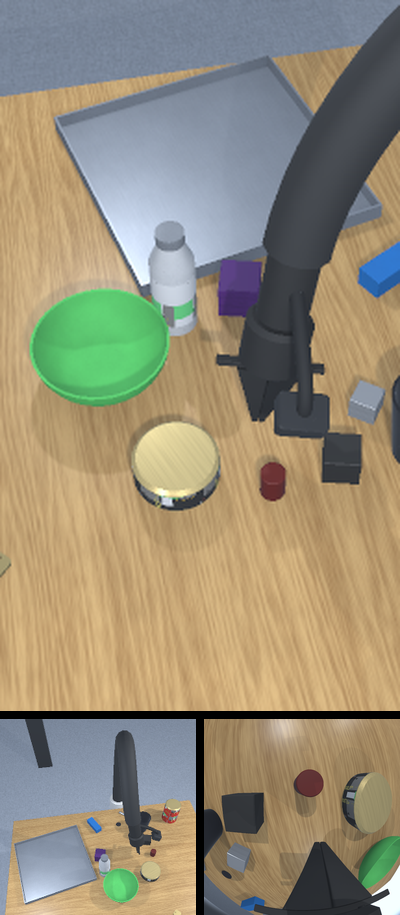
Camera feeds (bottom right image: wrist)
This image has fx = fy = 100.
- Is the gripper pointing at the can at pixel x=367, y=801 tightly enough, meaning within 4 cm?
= No.
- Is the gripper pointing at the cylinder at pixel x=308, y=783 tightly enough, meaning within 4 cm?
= No.
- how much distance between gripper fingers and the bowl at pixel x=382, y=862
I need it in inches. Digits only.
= 9.2
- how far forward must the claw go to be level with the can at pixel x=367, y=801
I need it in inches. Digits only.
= 0.4
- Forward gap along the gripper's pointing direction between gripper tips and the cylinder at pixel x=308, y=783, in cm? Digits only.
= 0.6
